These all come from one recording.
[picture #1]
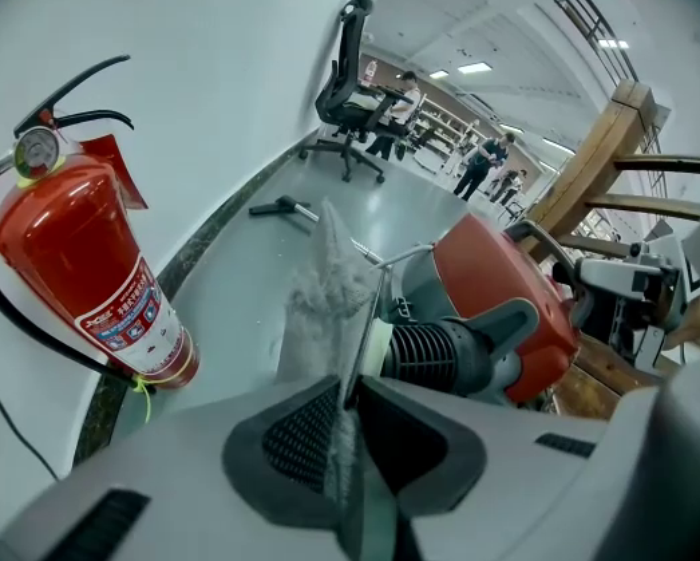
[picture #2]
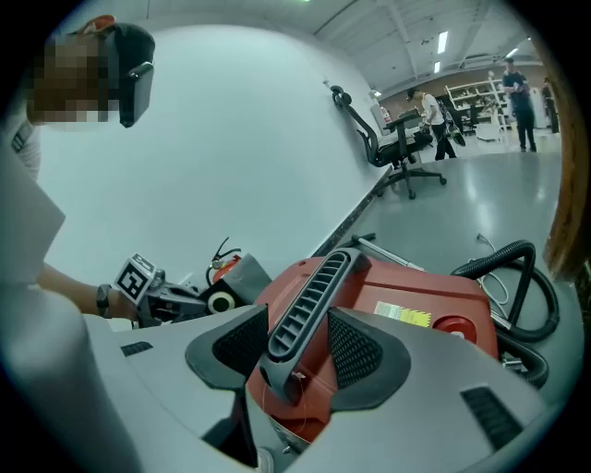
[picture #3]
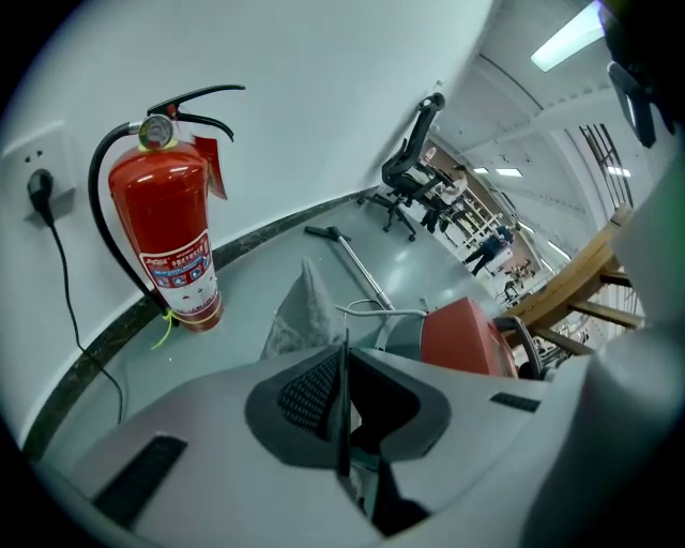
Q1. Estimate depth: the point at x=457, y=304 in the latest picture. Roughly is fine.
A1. ~17 centimetres

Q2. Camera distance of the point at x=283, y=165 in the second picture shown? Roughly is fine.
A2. ~73 centimetres

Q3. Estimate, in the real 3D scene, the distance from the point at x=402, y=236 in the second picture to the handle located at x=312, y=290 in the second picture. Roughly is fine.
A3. ~87 centimetres

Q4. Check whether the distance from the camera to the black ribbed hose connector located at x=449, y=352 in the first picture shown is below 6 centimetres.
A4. nope

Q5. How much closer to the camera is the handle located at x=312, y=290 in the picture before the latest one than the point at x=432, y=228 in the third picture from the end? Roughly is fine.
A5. 125 centimetres

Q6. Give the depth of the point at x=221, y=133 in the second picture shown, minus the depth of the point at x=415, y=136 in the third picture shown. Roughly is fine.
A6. -45 centimetres

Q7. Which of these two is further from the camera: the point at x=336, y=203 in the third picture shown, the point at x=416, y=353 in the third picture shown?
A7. the point at x=336, y=203 in the third picture shown

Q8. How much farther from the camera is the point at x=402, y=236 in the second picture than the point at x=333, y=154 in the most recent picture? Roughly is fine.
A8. 11 centimetres

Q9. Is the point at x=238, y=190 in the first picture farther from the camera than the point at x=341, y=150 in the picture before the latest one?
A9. nope

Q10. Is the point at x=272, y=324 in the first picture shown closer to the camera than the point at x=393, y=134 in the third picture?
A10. yep

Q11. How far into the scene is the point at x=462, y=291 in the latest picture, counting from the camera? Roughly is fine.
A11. ~157 centimetres

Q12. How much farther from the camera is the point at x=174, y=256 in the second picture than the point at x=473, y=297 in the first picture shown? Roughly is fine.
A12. 29 centimetres

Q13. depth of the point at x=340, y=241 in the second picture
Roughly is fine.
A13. ~99 centimetres

